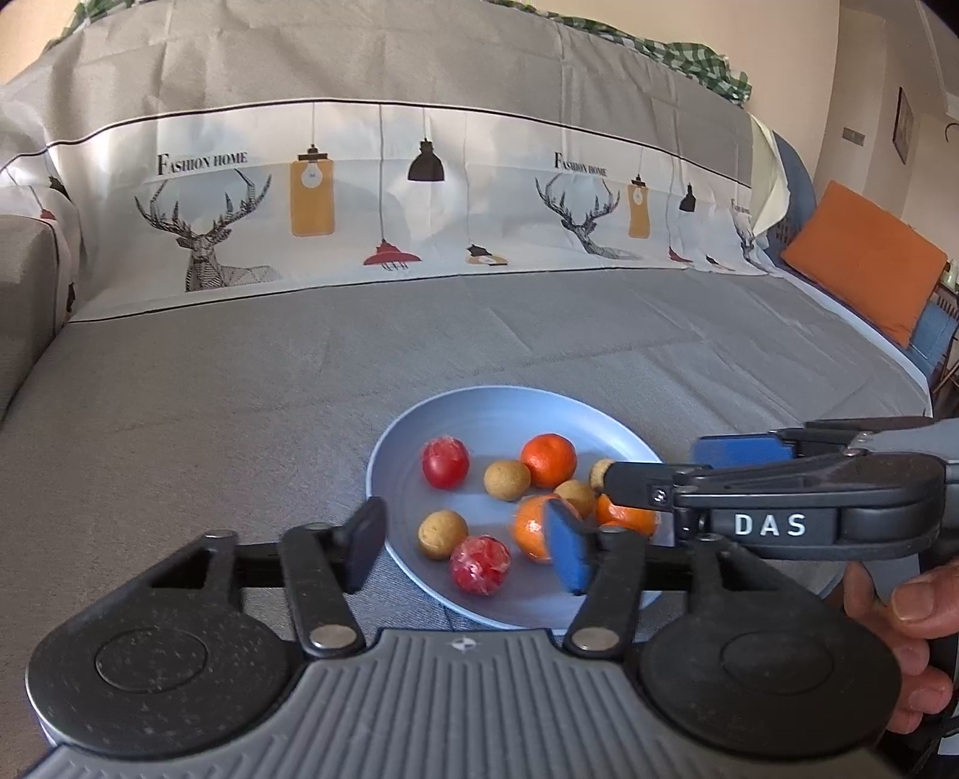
Relative to the camera, the light blue plate sits at a depth of 33.2 centimetres.
The width across the red fruit at (480, 558) works out to 2.9 centimetres.
Between the orange at (547, 455) and the red fruit at (480, 558), the one more in the foreground is the red fruit.
